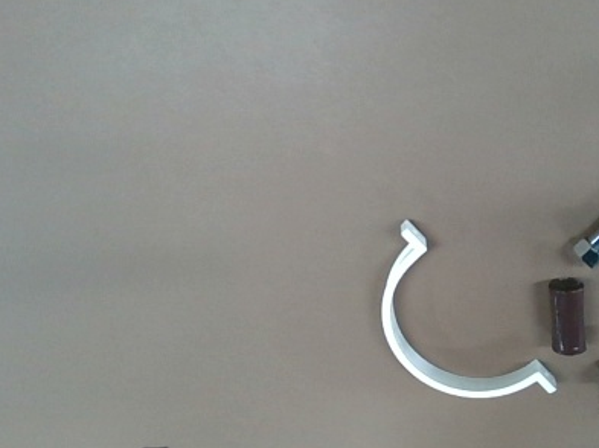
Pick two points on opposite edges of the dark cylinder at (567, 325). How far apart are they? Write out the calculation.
Physical span ≈ 6.5 cm
Endpoints: (565, 278), (569, 354)
Apparent span = √((569 - 565)² + (354 - 278)²) = 76 px
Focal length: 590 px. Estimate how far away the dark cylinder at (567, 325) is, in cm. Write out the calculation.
Depth = focal length · physical span / apparent span = 590 · 6.5 / 76 = 50.5 cm
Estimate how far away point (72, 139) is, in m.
0.53
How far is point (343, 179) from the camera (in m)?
0.51
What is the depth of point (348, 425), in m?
0.59
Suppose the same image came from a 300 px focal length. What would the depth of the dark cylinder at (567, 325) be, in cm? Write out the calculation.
Depth = focal length · physical span / apparent span = 300 · 6.5 / 76 = 25.7 cm
